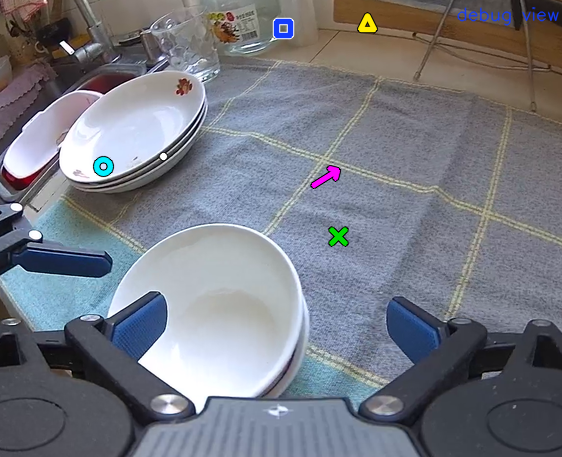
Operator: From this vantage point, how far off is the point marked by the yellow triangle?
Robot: Approximately 14.4 in.
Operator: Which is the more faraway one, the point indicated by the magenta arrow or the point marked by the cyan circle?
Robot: The point marked by the cyan circle.
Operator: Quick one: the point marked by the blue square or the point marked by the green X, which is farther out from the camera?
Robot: The point marked by the blue square.
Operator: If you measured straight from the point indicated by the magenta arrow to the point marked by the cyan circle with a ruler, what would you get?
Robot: Approximately 9.7 in.
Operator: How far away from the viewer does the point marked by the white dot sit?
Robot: Approximately 12.2 in.
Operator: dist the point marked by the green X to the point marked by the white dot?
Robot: Approximately 6.6 in.
